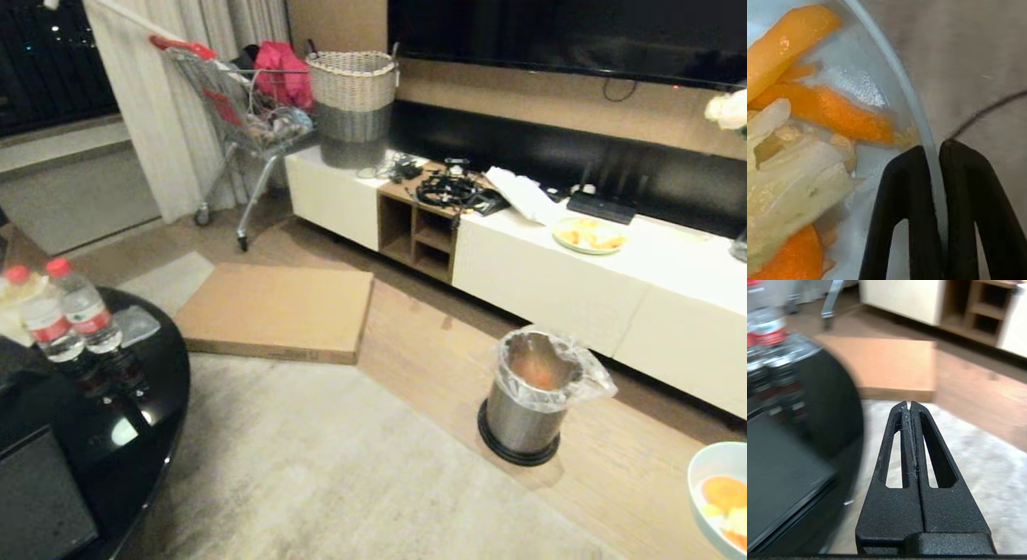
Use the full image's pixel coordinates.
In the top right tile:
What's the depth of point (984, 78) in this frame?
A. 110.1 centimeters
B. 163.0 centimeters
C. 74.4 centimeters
C.
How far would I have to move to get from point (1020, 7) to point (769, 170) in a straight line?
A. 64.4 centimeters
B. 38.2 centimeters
A.
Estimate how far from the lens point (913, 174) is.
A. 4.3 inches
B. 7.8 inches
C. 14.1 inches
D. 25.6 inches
A.
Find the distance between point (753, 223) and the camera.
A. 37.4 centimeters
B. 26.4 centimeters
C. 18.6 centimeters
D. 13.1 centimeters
D.
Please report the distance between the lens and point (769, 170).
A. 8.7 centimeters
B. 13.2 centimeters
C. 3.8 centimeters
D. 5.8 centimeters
B.
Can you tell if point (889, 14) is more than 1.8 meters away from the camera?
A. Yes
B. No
B.
